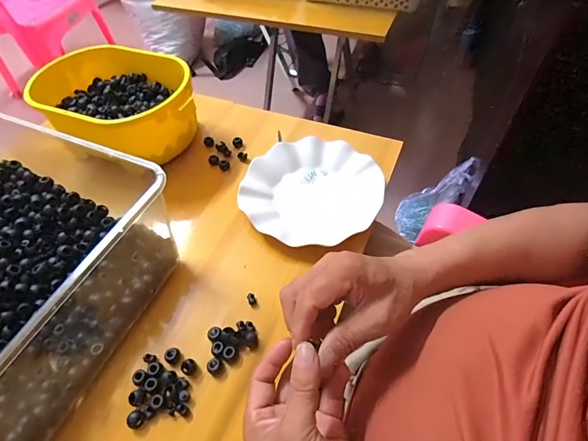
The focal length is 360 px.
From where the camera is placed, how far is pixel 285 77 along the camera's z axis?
1.453 m

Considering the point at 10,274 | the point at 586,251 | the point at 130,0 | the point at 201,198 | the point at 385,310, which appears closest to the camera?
the point at 385,310

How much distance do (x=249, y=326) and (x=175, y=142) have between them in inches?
11.47

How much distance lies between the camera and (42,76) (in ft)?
1.820

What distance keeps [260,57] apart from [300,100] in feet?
1.012

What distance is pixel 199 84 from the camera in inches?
65.02

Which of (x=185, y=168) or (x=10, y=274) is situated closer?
(x=10, y=274)

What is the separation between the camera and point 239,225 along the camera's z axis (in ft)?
1.498

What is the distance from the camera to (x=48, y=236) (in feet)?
1.371

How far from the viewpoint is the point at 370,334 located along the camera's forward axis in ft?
0.925

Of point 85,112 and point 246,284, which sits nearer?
point 246,284

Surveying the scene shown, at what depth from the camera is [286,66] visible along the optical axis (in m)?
1.397

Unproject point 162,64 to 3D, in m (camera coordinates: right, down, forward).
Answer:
(-0.201, -0.239, 0.549)

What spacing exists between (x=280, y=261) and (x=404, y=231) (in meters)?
0.657

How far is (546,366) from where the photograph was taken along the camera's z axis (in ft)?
0.790

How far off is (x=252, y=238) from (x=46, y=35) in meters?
1.426

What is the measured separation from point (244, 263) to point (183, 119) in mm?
227

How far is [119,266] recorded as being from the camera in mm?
393

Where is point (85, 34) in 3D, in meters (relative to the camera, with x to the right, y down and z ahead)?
(-0.990, -0.882, 1.705)

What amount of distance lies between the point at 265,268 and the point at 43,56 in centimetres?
150.1

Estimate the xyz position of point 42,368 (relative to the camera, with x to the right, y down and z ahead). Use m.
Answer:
(-0.255, 0.151, 0.364)

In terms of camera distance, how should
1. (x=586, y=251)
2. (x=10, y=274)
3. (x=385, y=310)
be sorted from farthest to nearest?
(x=10, y=274) > (x=586, y=251) > (x=385, y=310)

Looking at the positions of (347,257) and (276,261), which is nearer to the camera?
(347,257)
